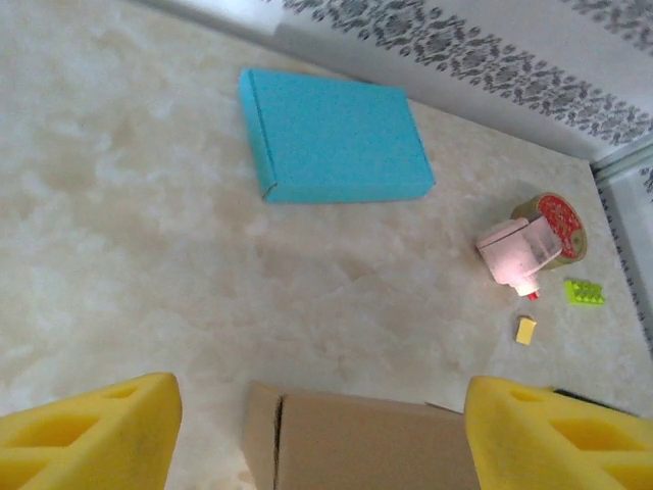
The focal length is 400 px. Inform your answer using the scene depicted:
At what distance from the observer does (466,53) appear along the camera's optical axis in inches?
19.74

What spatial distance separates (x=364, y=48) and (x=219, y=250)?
1.039 feet

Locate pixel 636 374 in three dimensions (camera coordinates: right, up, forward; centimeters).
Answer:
(43.6, -17.3, 54.6)

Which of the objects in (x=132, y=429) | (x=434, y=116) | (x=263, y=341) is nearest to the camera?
(x=132, y=429)

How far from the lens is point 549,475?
0.061m

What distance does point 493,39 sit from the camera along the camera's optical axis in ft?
1.587

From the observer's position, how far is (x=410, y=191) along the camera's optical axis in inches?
17.52

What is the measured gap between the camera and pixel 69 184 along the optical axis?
308 mm

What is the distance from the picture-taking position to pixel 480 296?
1.519ft

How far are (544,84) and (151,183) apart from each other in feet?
1.752

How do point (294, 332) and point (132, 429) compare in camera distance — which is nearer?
point (132, 429)

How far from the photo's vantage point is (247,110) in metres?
0.392

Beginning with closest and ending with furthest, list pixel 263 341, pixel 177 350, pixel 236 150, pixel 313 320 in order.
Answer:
pixel 177 350 → pixel 263 341 → pixel 313 320 → pixel 236 150

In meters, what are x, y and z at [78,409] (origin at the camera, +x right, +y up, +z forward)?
(-0.044, -0.029, 0.072)

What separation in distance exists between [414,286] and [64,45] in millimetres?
397

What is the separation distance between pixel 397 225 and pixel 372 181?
6.4cm

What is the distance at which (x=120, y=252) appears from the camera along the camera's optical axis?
30.8cm

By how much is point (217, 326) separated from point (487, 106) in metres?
0.503

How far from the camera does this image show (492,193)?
1.779 feet

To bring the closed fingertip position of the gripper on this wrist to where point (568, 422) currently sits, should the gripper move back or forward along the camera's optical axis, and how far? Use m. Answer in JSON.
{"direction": "back", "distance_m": 0.024}

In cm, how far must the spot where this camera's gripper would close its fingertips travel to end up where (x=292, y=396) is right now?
9.1

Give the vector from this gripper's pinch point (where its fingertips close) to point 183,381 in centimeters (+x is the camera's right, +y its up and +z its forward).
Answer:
(-10.2, -6.4, 20.2)

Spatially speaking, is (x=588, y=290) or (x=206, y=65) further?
(x=588, y=290)

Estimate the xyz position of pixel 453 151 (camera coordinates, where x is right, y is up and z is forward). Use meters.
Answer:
(0.179, 0.129, 0.536)

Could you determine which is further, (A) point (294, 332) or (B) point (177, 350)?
(A) point (294, 332)

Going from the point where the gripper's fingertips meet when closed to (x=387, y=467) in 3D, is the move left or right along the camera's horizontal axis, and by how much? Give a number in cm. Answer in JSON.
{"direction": "right", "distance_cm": 2.9}

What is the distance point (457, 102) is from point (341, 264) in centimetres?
34.2
